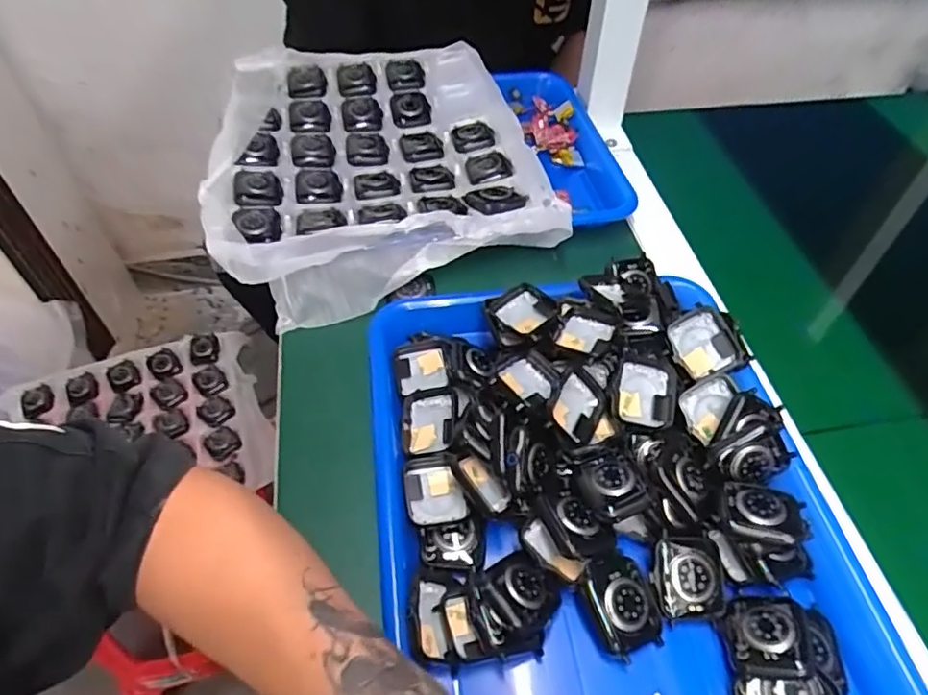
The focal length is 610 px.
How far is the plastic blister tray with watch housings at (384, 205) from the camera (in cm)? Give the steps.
Edge pixels: (198, 200), (566, 202)
Physical span ≈ 33.3 cm
Span in pixels = sqrt((566 - 198)^2 + (202 - 200)^2) = 368 px
Distance = focal length * physical span / span in pixels = 610 * 33.3 / 368 = 55.2 cm
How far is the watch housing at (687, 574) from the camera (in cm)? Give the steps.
Edge pixels: (687, 538), (687, 619)
Physical span ≈ 4.3 cm
Span in pixels = 619 - 538 = 81 px
Distance = focal length * physical span / span in pixels = 610 * 4.3 / 81 = 32.4 cm
